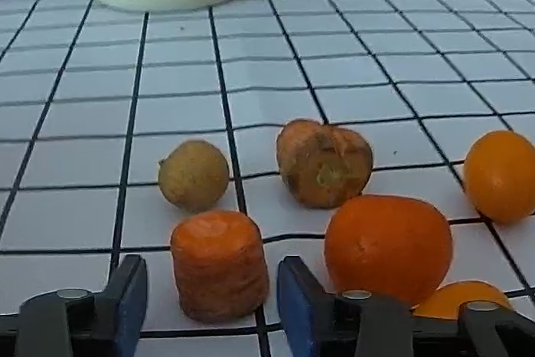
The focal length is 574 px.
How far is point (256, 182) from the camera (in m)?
0.236
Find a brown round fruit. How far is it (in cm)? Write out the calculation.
Location: (193, 174)
Edges: (169, 203), (221, 151)
Span in pixels = sqrt((221 - 169)^2 + (203 - 151)^2) = 74 px
Physical span: about 2.8 cm
Depth = focal length * physical span / span in pixels = 574 * 2.8 / 74 = 21.7 cm
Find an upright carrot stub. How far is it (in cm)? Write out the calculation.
Location: (218, 270)
Edges: (173, 274), (265, 257)
Span in pixels = sqrt((265 - 173)^2 + (274 - 257)^2) = 94 px
Physical span: about 2.7 cm
Depth = focal length * physical span / span in pixels = 574 * 2.7 / 94 = 16.5 cm
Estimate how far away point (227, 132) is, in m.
0.273
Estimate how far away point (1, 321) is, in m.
0.093
